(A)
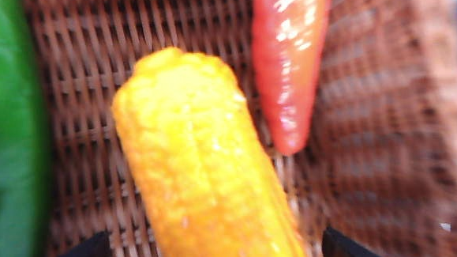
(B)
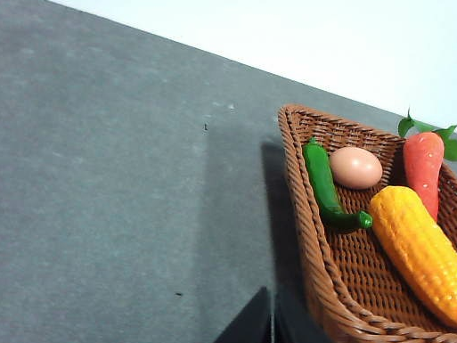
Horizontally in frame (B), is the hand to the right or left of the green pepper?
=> Left
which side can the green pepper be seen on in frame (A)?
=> Left
